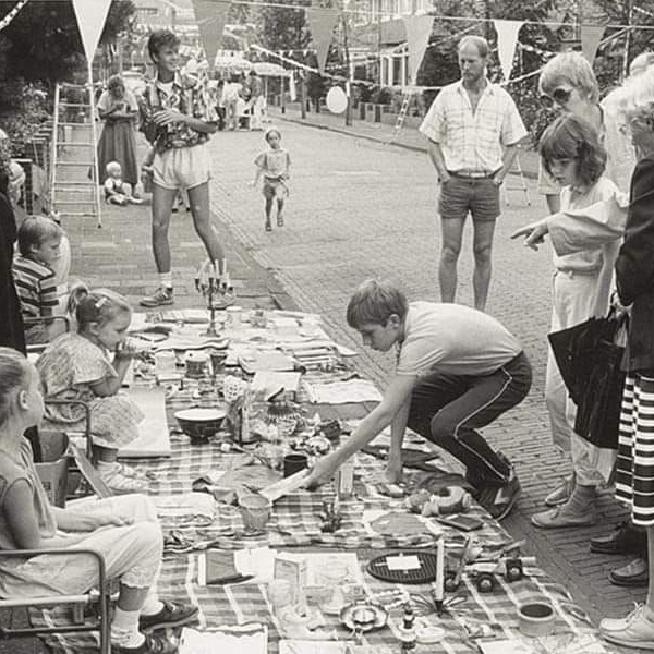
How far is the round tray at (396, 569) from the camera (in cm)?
504.3
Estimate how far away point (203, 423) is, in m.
6.668
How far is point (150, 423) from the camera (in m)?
6.719
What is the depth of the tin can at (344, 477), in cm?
584.0
